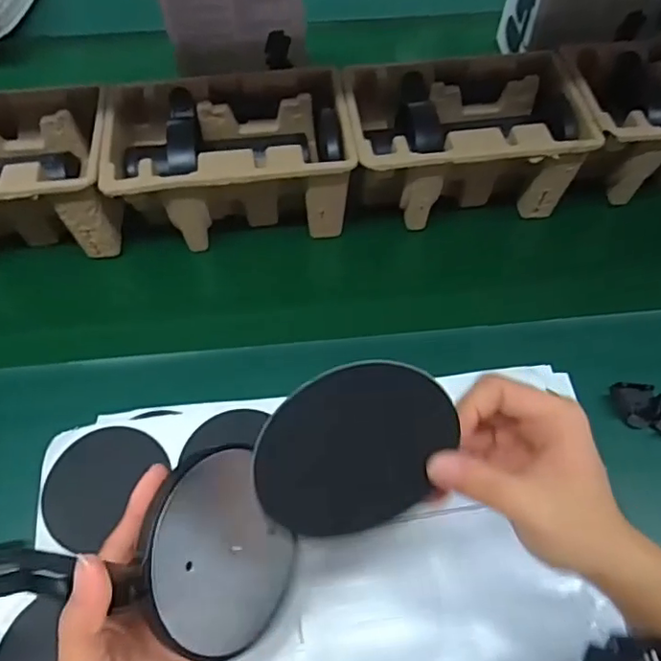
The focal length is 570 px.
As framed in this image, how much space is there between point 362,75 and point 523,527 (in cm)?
46.4

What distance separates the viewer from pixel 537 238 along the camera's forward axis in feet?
2.061

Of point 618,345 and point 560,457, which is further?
point 618,345

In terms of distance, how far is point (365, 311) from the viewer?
2.024 ft

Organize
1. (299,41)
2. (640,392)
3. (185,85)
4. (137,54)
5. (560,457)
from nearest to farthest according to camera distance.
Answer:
(560,457), (640,392), (185,85), (299,41), (137,54)

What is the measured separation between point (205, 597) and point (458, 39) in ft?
3.769

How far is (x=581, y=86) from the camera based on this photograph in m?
0.557

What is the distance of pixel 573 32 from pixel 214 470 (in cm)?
66.7

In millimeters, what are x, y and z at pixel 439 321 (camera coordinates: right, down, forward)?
(118, -10, 615)

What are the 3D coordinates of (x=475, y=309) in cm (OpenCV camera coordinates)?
(15.9, -2.3, 62.1)

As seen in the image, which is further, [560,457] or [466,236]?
[466,236]

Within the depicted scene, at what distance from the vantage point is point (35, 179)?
0.493 metres

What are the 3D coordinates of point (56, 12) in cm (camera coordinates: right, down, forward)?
(-39.0, -45.1, 80.6)

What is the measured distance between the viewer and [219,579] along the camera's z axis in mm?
275

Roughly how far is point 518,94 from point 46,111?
0.472 m

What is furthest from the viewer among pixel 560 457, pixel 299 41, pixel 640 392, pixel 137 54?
pixel 137 54

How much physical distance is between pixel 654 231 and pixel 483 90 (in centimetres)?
27.9

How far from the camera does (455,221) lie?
23.96 inches

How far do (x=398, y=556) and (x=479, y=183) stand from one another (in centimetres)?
38.5

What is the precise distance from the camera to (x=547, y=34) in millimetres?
665

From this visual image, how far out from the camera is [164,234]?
1.943ft

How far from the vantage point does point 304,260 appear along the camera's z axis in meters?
0.615

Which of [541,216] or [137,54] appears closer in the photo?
[541,216]
